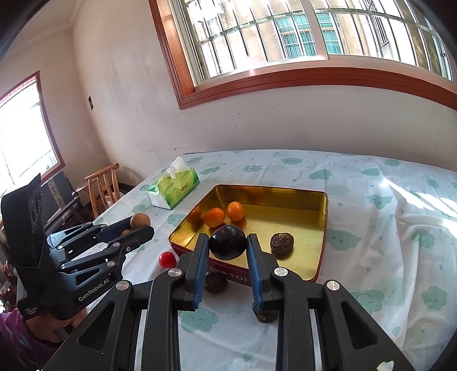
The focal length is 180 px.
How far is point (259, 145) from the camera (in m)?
0.768
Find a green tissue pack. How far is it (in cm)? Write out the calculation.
Pixel: (180, 178)
Opposite edges: (155, 205), (190, 167)
Span in the image = √((190 − 155)² + (205 − 167)²) = 52 px
Real span ≈ 14.6 cm
Distance from the camera = focal length × real span ÷ span in the image = 180 × 14.6 ÷ 52 = 50.5 cm
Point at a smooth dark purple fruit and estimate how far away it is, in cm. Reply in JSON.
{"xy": [227, 242], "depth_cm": 10.9}
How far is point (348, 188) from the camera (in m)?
0.334
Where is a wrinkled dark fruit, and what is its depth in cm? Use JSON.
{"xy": [214, 281], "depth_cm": 22.2}
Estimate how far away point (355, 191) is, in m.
0.318
